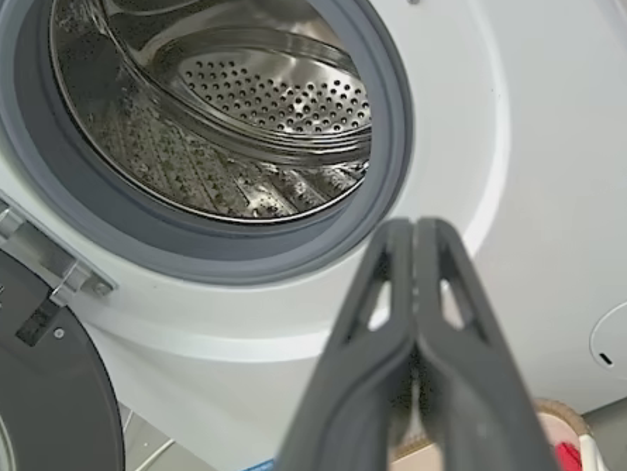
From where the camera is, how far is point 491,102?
1.613 feet

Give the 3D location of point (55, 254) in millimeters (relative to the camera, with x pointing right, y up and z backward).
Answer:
(-230, -15, -664)

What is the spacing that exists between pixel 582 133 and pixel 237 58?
56.1 cm

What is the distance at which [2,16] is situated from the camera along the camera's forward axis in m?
0.530

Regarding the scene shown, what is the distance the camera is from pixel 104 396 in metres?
0.661

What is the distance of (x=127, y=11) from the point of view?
924mm

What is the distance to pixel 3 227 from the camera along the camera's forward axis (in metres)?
0.640

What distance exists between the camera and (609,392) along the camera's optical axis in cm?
64.1

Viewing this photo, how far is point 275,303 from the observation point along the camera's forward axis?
2.175ft

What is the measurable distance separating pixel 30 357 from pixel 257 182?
0.412 m

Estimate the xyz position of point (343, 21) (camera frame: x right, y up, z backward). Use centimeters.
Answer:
(2.0, 15.0, -48.0)

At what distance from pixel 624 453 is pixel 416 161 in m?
0.357

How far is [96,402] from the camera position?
2.160 ft

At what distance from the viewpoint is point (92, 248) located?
662mm

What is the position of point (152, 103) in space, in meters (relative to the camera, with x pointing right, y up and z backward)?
(-0.212, 0.179, -0.955)
